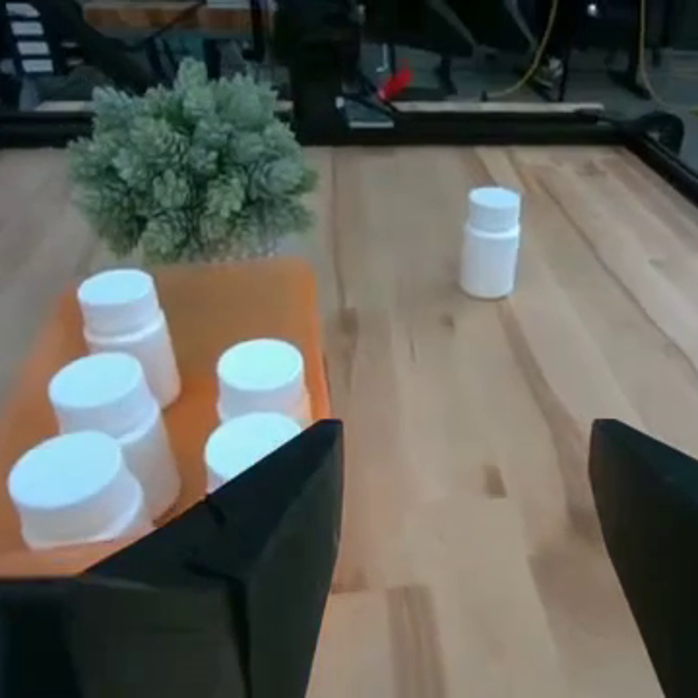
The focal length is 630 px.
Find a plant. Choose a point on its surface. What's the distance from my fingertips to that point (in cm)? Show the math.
Where the fingertips would meet: pixel (481, 455), depth ≈ 10.9 cm
Plant: pixel (194, 177), depth ≈ 36.9 cm
Ahead = object depth - fingertip depth = 36.9 - 10.9 = 26.0 cm
Right of the fingertips ≈ -14.2 cm
Down from the fingertips ≈ -11.8 cm
Straight-line distance = √(ahead² + right² + down²) = √(26.0² + (-14.2)² + (-11.8)²) = 31.9 cm
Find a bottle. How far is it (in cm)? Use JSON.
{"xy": [125, 318], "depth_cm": 30.8}
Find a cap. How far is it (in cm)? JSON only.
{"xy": [103, 400], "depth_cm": 24.5}
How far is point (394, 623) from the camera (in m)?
0.252
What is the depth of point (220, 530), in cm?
6.7
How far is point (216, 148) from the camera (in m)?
0.368
